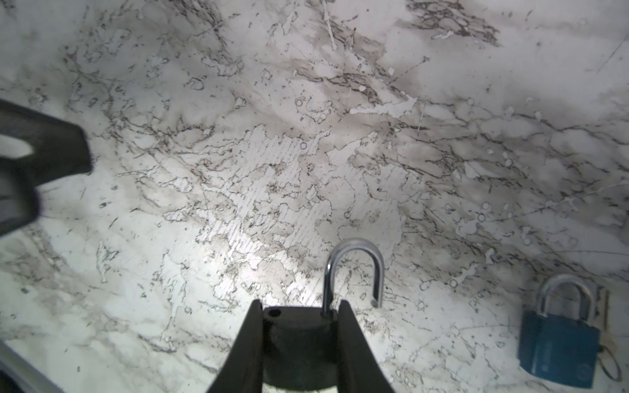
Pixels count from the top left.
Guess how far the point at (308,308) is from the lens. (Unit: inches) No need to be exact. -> 4
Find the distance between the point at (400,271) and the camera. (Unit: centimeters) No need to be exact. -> 16
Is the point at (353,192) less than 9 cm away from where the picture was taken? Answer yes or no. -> no
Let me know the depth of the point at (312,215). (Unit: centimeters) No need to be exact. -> 16
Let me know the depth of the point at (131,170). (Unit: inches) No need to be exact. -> 7
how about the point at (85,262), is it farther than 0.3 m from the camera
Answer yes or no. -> no
